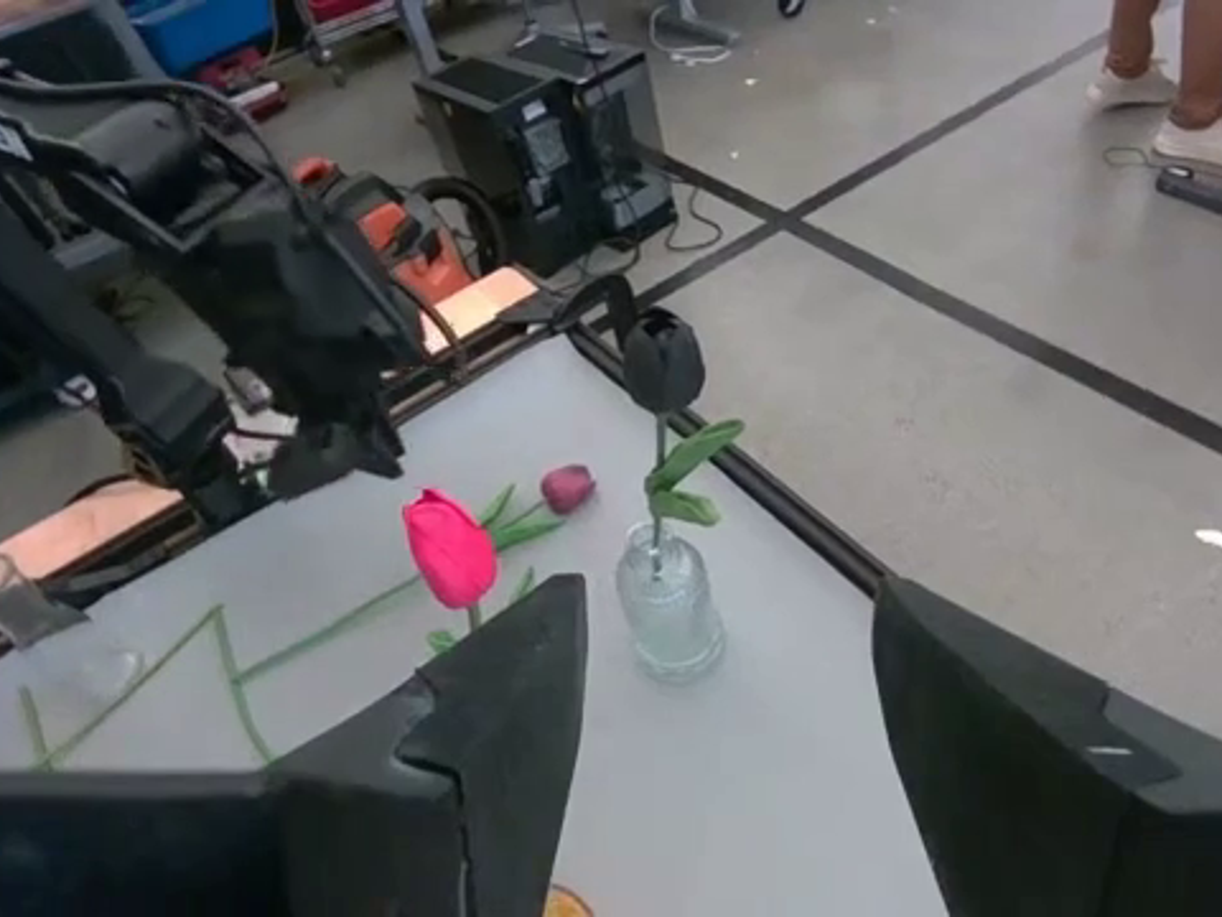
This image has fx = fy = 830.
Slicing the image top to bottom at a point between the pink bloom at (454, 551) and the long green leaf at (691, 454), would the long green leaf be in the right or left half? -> right
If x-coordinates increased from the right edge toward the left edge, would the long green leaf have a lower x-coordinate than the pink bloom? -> yes
